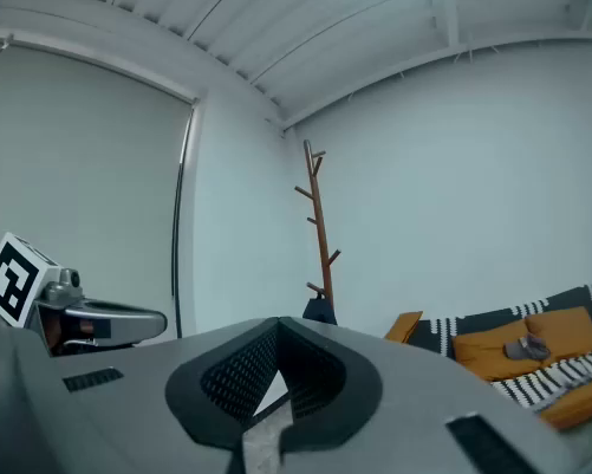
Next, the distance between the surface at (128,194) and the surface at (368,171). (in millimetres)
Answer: My estimate is 1527 millimetres.
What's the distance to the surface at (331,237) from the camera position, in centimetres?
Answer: It's roughly 136.0 centimetres from the lens.
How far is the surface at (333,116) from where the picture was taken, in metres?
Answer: Estimated at 1.420 metres.
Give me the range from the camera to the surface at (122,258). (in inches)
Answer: 25.7 inches or so.
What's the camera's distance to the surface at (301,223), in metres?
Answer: 1.532 metres.
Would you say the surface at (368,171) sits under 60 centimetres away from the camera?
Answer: No
